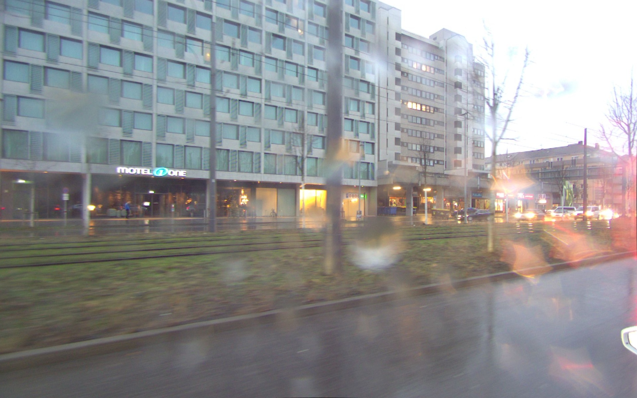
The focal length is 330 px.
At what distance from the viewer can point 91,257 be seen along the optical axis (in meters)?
7.25

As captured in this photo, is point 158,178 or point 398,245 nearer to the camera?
point 398,245

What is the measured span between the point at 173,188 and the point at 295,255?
32.1 m

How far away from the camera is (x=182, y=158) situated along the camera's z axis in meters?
34.7

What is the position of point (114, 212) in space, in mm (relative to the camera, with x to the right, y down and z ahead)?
(-20960, 1107, 33158)

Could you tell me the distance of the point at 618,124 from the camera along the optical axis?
14.0 m

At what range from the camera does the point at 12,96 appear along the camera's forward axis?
90.8 feet

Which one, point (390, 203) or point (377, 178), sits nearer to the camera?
point (377, 178)

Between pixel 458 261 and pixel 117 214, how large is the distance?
1389 inches

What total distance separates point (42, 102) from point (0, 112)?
2.91 meters

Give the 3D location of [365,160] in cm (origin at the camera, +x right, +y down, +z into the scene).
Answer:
(651, -572, 4752)

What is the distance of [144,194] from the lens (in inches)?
1365

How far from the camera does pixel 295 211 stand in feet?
142

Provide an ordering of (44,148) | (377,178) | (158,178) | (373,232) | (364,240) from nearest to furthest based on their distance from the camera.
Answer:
1. (364,240)
2. (373,232)
3. (44,148)
4. (158,178)
5. (377,178)

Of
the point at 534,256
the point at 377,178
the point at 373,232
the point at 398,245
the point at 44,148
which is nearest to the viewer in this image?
the point at 534,256

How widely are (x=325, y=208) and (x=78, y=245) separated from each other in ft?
25.4

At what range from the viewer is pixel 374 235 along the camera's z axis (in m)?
12.4

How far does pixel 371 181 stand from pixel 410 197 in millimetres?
8554

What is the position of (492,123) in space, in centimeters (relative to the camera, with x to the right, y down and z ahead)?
(457, -199, 872)

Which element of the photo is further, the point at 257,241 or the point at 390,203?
the point at 390,203

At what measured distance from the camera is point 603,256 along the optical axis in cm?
900

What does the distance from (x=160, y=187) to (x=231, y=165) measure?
25.5ft

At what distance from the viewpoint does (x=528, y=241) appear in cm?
1153
